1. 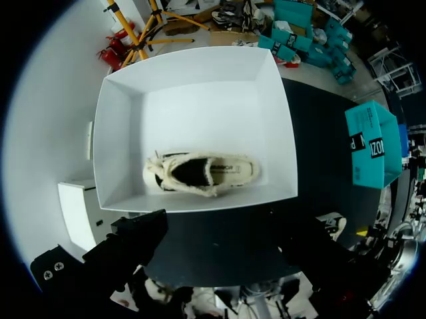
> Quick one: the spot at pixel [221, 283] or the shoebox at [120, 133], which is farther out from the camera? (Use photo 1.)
The more distant is the spot at pixel [221, 283].
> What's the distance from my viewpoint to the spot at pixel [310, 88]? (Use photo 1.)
Roughly 13.6 inches.
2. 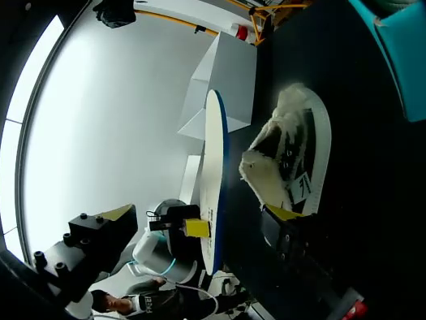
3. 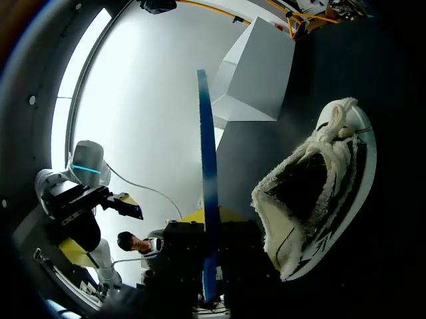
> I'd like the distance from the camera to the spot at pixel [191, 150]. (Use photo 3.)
The spot at pixel [191, 150] sits about 62.4 inches away.
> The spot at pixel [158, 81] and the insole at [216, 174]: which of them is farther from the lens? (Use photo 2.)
It would be the spot at pixel [158, 81].
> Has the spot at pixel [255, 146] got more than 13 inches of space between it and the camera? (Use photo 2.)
no
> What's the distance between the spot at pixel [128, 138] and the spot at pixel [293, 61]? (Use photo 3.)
Estimated: 64.5 inches.
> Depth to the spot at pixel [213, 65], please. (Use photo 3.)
Looks like 52.0 inches.
